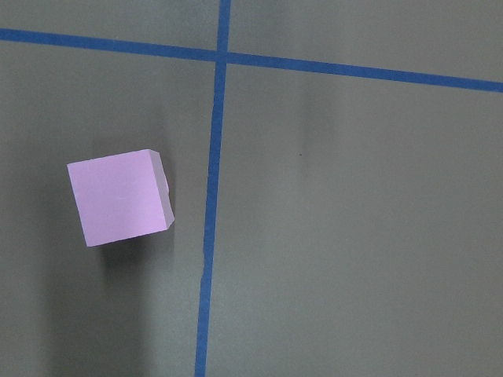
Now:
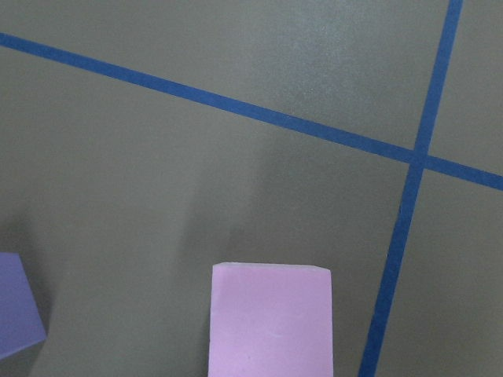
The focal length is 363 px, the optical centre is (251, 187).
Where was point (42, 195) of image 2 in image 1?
out of view
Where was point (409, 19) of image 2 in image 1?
out of view
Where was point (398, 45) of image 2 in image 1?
out of view
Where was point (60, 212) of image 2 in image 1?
out of view
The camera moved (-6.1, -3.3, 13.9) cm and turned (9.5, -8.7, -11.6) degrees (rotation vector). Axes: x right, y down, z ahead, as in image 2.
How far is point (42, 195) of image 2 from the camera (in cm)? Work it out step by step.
Same point in image 1: out of view, so can't triangulate
Depth by eye ≈ 22.4 cm
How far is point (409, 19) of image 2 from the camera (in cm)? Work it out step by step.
Same point in image 1: out of view, so can't triangulate
Depth by eye ≈ 23.8 cm
